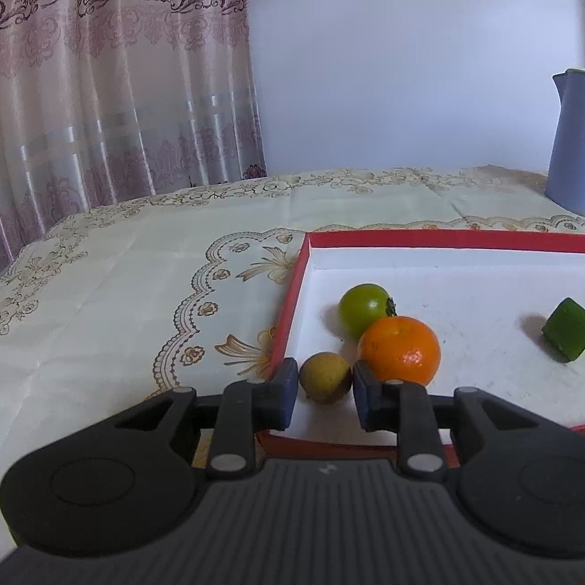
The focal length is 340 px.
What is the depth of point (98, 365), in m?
0.201
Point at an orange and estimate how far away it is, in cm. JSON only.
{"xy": [400, 348], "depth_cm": 15.9}
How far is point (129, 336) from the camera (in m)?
0.227
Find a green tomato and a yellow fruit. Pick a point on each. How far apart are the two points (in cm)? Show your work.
Green tomato: at (365, 303), depth ≈ 19.7 cm
Yellow fruit: at (325, 374), depth ≈ 14.6 cm
Difference in the image plane ≈ 3.7 cm
Depth difference = 19.7 - 14.6 = 5.1 cm
Total distance = √(difference in the image plane² + depth difference²) = √(3.7² + 5.1²) = 6.3 cm
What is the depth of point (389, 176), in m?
0.527
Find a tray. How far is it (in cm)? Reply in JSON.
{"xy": [485, 289], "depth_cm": 24.9}
